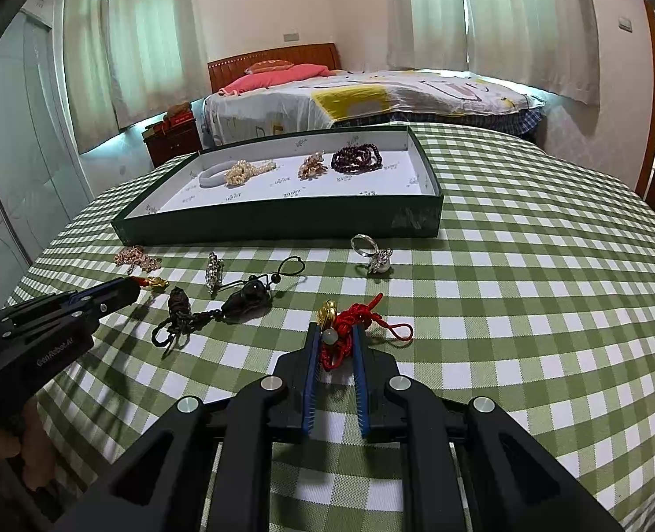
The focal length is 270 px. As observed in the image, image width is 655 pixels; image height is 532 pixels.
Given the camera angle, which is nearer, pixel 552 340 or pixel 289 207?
pixel 552 340

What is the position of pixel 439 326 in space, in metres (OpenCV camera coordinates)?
(0.060, 0.033, 0.135)

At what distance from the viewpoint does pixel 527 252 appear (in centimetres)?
16.6

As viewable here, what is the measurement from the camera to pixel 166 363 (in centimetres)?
13.6

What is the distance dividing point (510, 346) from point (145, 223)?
0.306 metres

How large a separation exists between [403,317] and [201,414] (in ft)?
0.370

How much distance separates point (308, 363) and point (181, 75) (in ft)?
8.692

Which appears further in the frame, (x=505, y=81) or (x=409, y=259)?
(x=505, y=81)

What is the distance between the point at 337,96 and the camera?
56.8cm

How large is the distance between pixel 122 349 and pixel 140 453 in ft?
0.464

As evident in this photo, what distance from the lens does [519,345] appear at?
11.5 centimetres

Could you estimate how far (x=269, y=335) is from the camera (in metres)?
0.146

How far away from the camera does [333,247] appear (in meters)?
0.198

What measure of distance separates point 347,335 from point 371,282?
54mm

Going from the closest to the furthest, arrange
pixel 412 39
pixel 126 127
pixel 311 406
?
pixel 311 406
pixel 412 39
pixel 126 127

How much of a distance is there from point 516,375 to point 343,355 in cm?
8.9

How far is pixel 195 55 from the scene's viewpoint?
1611 millimetres

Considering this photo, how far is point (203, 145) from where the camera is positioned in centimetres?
211.2

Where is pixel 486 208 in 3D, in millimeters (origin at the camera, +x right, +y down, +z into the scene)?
(145, -52, 215)

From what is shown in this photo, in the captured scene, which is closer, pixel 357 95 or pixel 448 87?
pixel 357 95

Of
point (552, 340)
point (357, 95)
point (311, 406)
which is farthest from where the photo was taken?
point (357, 95)

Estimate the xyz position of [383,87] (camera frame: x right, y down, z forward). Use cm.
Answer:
(14.8, -48.3, 60.9)

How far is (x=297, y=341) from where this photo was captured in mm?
141
